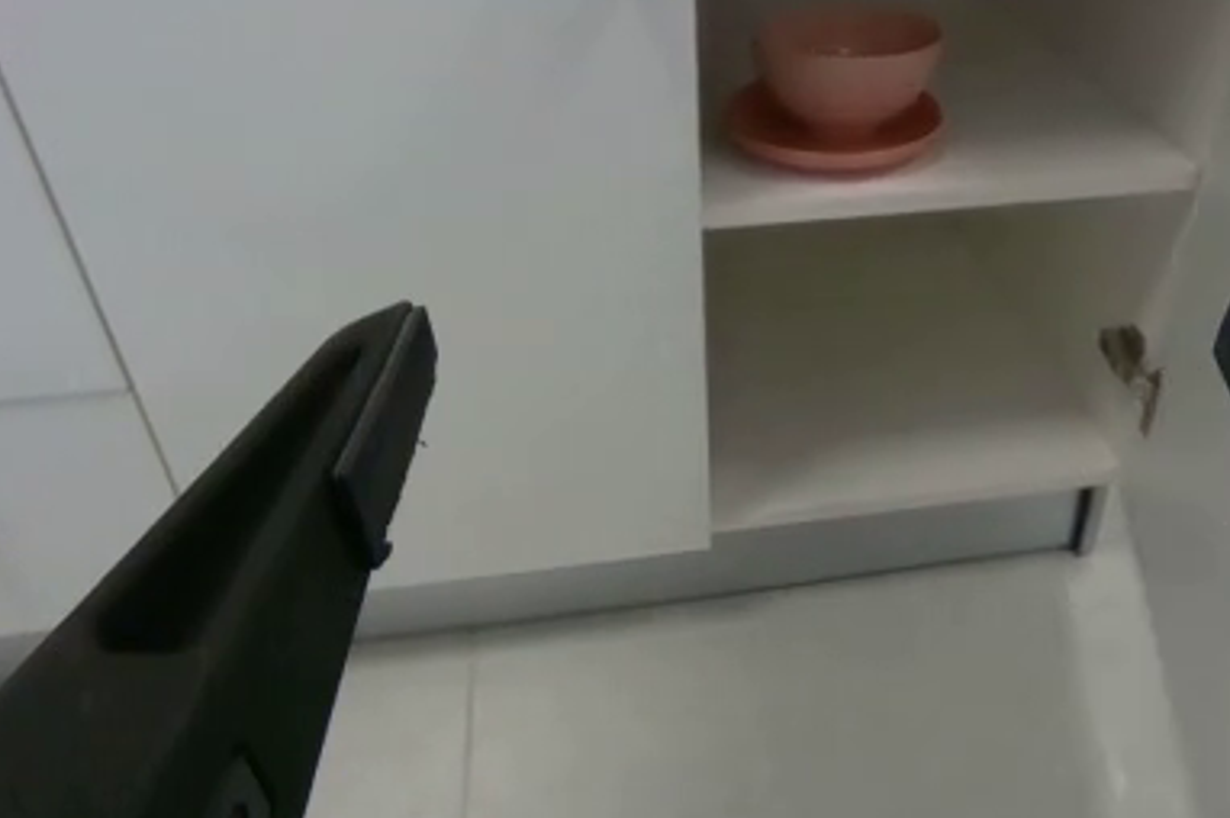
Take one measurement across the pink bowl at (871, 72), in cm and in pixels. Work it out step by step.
Real size ≈ 12.8 cm
Edges: (761, 72), (932, 72)
Apparent size = 932 - 761 = 171 px
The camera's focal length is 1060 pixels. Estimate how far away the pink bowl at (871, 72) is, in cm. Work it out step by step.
Distance = focal length * real size / apparent size = 1060 * 12.8 / 171 = 79.3 cm
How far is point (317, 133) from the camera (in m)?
0.647
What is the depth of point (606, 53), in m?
0.651
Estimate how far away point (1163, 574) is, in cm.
92.6
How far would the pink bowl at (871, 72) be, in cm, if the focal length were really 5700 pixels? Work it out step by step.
Distance = focal length * real size / apparent size = 5700 * 12.8 / 171 = 426.7 cm
